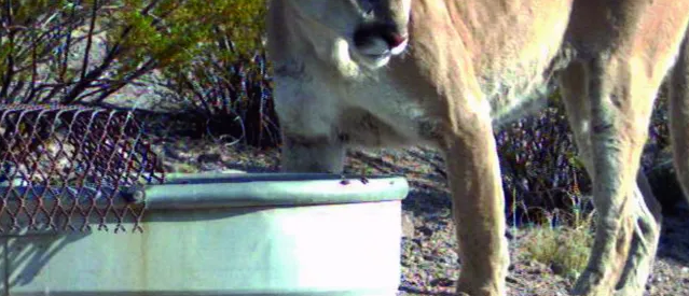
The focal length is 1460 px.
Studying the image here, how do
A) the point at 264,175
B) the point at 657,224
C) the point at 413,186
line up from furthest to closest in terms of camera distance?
the point at 413,186
the point at 657,224
the point at 264,175

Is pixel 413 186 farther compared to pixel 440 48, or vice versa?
pixel 413 186

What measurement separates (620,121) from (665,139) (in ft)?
13.3

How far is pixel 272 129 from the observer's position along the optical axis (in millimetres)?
9256

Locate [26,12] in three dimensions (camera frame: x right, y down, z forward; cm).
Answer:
(-139, -59, 634)

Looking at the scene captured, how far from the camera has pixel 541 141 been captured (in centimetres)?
884

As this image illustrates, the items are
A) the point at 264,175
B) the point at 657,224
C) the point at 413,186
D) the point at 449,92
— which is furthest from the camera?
the point at 413,186

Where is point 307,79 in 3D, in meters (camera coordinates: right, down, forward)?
(-0.14, -0.26, 5.46)

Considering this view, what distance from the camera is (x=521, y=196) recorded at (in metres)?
8.78

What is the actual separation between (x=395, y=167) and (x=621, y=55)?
3.32 m

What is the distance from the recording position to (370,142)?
18.6ft

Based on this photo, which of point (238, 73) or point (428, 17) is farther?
point (238, 73)

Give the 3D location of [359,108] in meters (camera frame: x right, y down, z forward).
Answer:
(0.06, -0.15, 5.49)

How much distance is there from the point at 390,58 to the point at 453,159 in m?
0.47

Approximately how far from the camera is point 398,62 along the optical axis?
5.38 metres

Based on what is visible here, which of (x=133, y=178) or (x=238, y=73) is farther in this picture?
(x=238, y=73)

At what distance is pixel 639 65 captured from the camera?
6417mm

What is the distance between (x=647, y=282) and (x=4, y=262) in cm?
431

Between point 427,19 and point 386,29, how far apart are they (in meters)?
0.48

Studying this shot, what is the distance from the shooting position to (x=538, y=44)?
638 cm

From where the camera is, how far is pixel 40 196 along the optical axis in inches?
143

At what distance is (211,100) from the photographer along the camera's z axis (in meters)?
9.30

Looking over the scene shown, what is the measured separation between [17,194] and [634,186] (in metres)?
3.63
